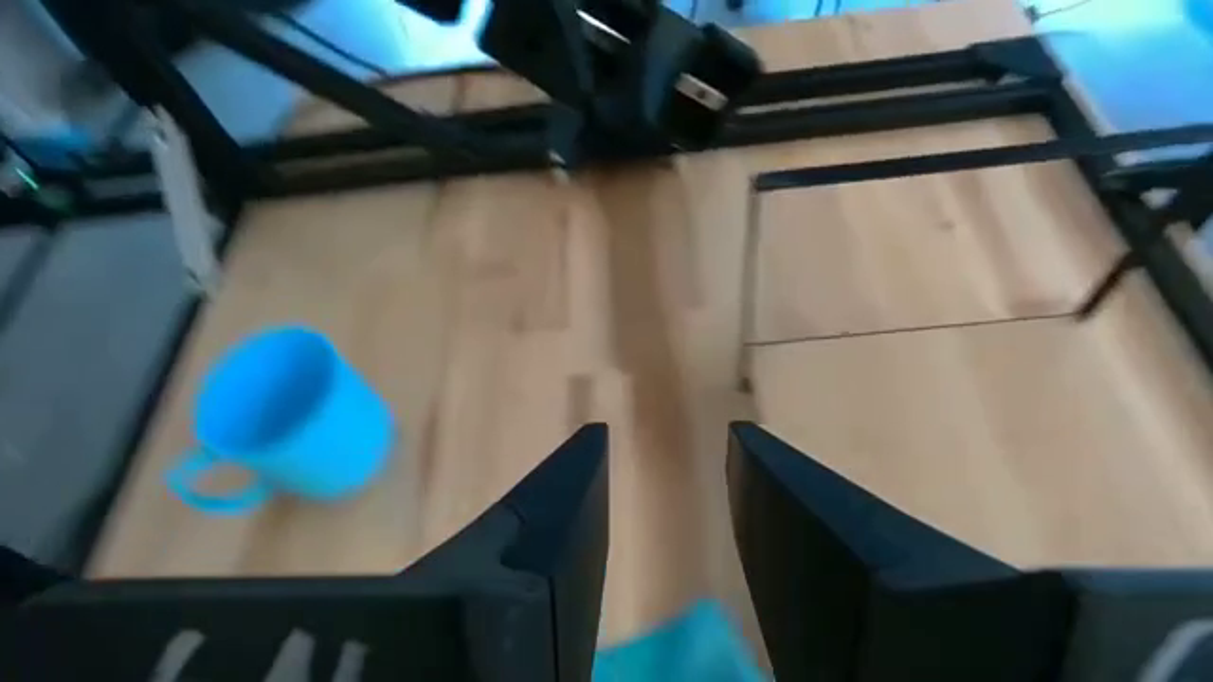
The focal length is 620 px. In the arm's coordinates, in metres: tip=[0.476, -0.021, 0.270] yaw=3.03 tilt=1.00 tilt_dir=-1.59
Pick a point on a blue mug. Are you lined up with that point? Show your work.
Blue mug: at (279, 410)
Going straight down, the gripper lands at: (710, 678)
Gap right in the picture ≈ -0.261 m
Gap up in the picture ≈ 0.149 m
Picture right, in the arm's axes = (cos(yaw), sin(yaw)) = (cos(3.03), sin(3.03)) = (-0.994, 0.111)
Picture up, in the arm's axes = (-sin(yaw), cos(yaw)) = (-0.111, -0.994)
Move = gap right * picture right + gap up * picture up = -0.261 * (-0.994, 0.111) + 0.149 * (-0.111, -0.994) = (0.243, -0.177) m
Target = tip + move = (0.476, -0.021) + (0.243, -0.177) = (0.719, -0.198) m
Length of the move = sqrt(0.243^2 + (-0.177)^2) = 0.301 m
Lined up (within 0.02 m)? 0.301 >= 0.02, so no
